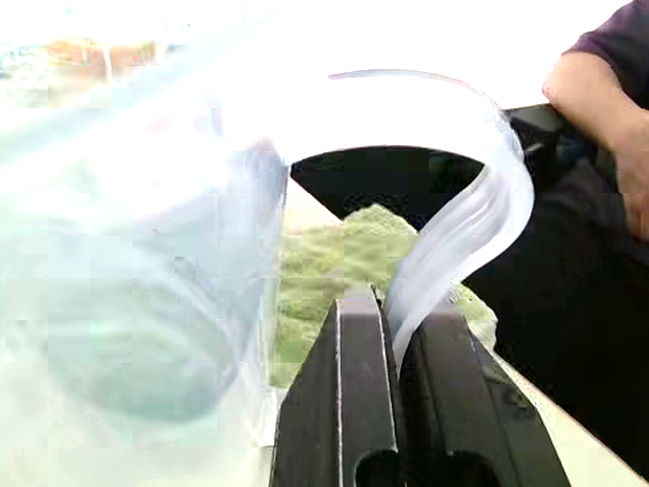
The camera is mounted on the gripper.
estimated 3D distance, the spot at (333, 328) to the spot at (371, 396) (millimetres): 14
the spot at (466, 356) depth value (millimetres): 71
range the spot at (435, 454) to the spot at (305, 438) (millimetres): 15
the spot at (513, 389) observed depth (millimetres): 68
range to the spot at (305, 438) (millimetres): 63
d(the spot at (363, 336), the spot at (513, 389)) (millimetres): 20
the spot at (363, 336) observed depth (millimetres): 74
